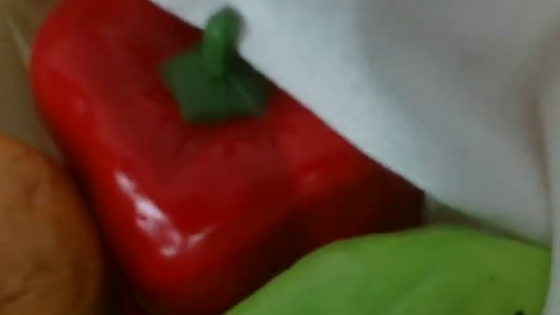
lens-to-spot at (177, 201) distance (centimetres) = 15.0
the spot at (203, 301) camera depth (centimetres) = 15.4
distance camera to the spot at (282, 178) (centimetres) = 15.3
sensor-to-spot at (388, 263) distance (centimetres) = 14.0
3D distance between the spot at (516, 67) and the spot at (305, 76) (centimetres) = 4.5
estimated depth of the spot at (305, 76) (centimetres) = 15.1
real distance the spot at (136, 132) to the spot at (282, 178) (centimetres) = 2.9
